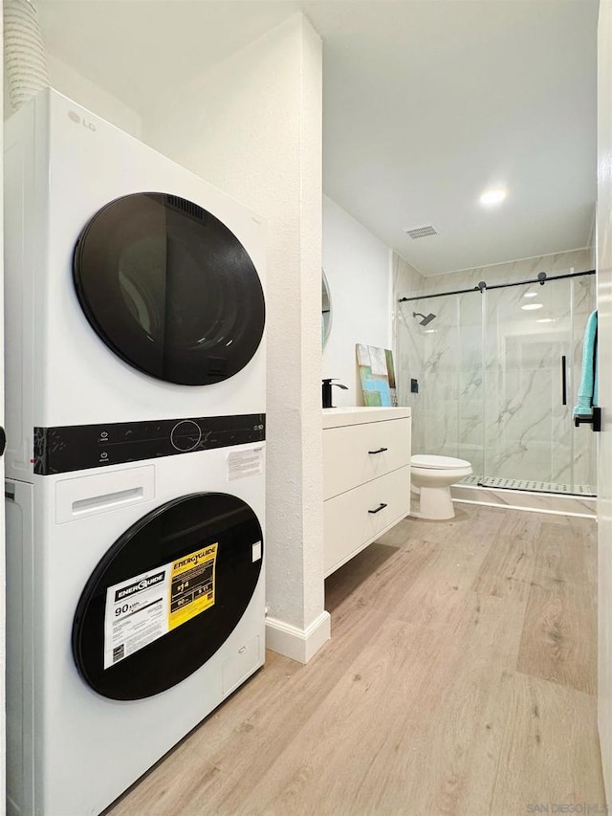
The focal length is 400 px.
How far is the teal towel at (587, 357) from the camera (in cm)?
119.1
